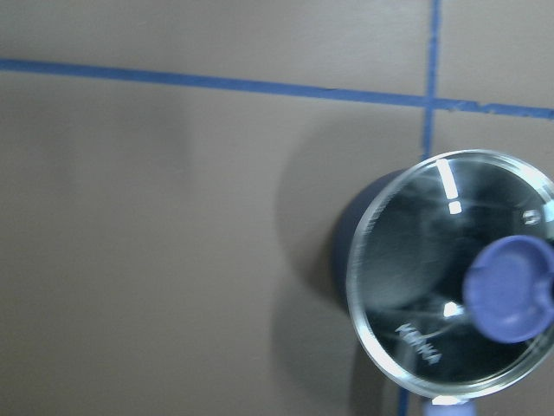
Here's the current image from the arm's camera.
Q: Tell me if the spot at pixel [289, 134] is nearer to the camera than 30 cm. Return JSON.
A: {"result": false}
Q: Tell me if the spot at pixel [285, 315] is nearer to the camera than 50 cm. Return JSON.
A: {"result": true}
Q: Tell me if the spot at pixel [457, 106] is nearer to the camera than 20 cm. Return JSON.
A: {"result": false}
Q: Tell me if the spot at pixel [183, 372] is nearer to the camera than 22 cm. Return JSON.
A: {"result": false}
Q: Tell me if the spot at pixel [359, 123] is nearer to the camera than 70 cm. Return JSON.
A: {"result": true}
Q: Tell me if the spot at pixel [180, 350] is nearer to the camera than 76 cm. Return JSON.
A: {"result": true}
